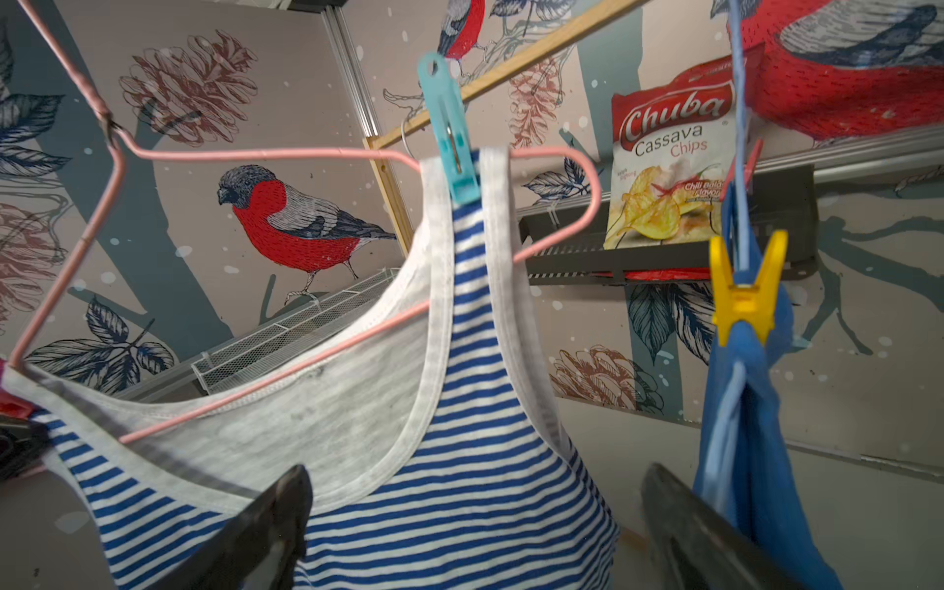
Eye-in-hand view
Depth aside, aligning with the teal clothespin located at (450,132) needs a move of 12 mm left and 81 mm up.
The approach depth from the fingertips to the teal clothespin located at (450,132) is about 105 mm.
